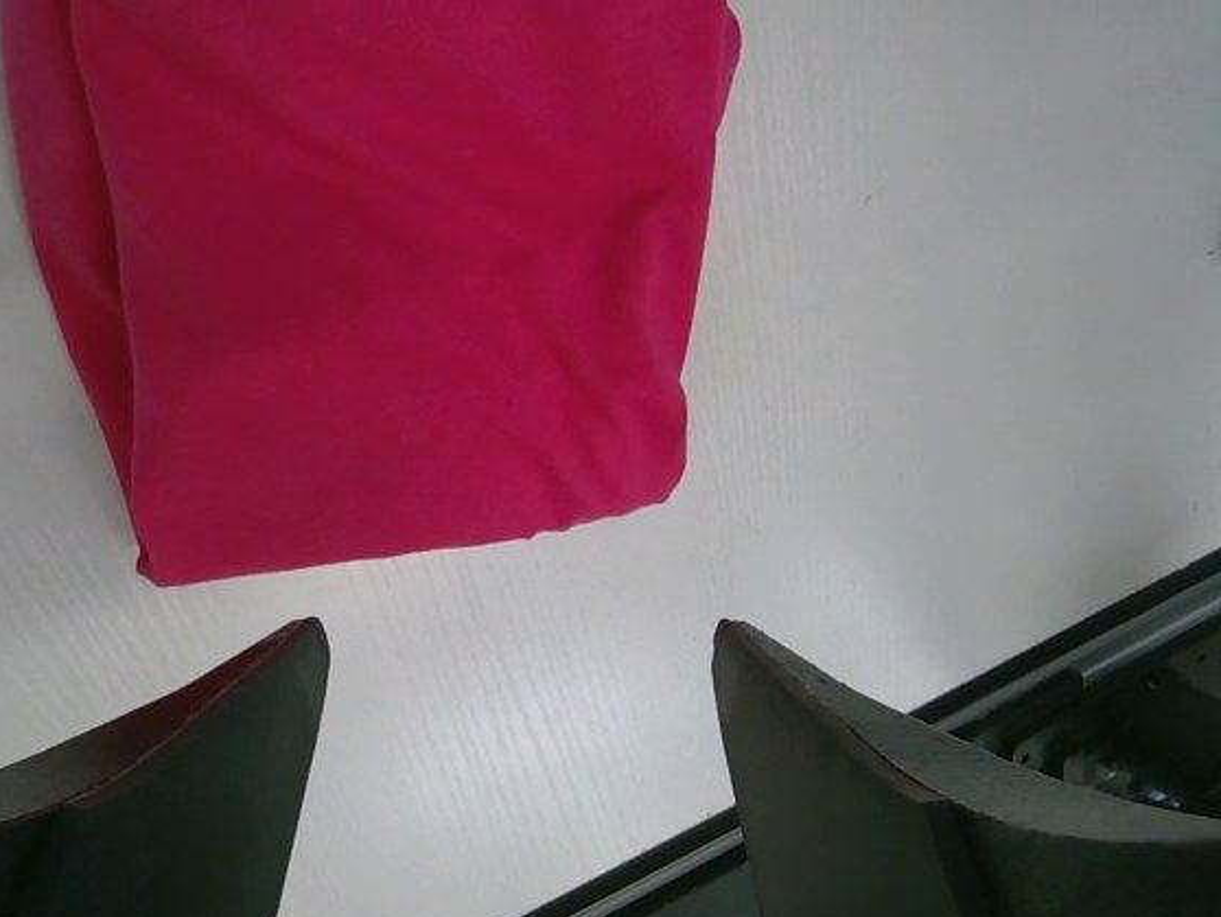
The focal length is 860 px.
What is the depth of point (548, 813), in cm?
37.5
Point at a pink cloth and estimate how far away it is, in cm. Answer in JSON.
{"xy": [368, 250], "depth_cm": 22.0}
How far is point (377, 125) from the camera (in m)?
0.207
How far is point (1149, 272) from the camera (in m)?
0.397
